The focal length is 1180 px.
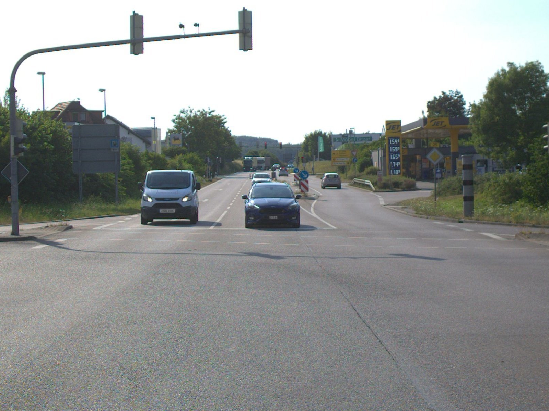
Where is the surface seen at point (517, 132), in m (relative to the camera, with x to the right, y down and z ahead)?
(14.67, -4.39, 71.18)

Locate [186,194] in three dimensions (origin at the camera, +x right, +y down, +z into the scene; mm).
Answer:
(-3105, -399, 41296)

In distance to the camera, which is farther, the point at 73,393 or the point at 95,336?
the point at 95,336

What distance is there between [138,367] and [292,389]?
5.59 feet

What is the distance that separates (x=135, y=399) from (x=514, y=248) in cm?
1956

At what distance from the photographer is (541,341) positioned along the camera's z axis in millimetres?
11636

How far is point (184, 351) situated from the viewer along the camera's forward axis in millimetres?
10869

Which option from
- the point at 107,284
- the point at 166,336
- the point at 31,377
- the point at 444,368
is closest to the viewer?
the point at 31,377

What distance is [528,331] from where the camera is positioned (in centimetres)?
1247

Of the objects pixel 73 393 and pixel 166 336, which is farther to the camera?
pixel 166 336

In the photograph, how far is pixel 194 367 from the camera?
986cm

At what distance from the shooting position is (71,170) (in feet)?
212

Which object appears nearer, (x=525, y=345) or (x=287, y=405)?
(x=287, y=405)

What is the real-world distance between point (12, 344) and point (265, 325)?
2.94 meters

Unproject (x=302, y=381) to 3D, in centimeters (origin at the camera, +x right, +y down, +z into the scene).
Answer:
(22, 138, 927)

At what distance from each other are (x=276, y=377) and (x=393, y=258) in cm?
1476

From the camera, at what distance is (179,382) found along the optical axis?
9.08 meters

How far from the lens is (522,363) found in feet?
33.5

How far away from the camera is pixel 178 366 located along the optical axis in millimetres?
9923

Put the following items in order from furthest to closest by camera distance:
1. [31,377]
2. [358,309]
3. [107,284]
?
[107,284] > [358,309] > [31,377]

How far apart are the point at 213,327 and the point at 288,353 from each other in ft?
6.79

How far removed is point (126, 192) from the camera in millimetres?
70642

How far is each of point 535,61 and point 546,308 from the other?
199 feet
